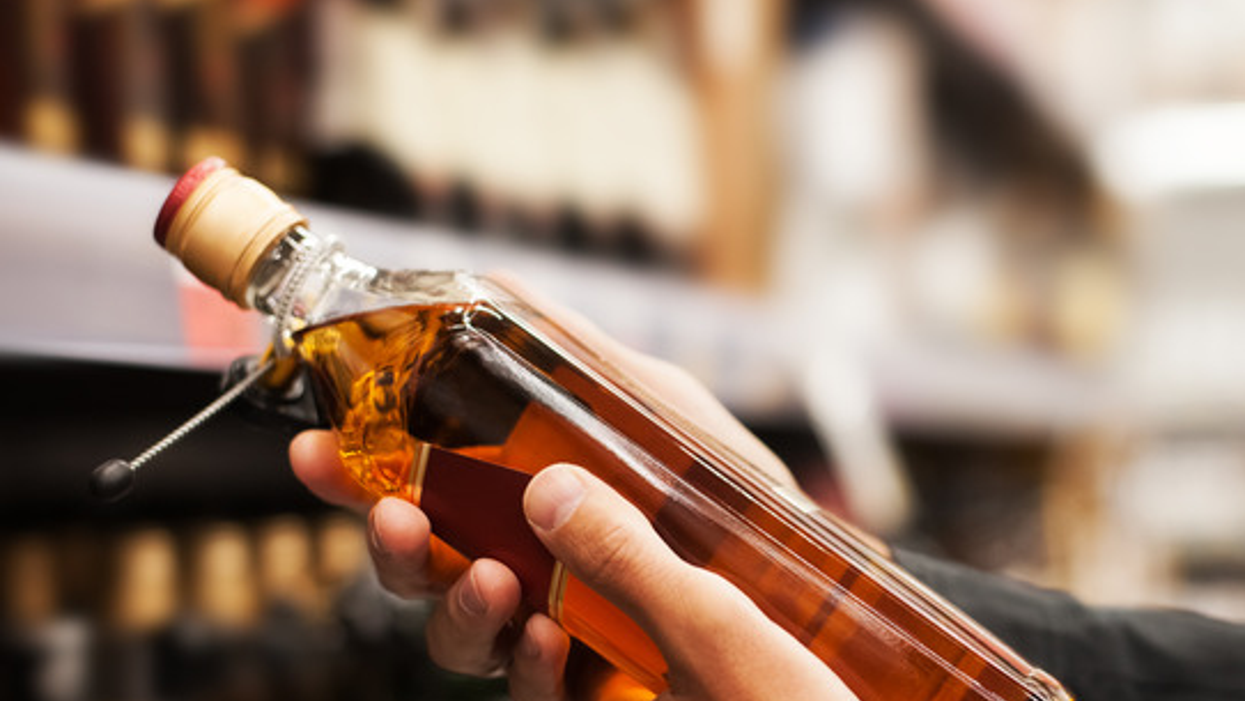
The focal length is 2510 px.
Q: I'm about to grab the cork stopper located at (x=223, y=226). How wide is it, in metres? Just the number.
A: 0.028
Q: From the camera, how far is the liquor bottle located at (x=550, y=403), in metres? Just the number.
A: 0.670
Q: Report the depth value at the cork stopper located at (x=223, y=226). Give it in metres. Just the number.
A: 0.641
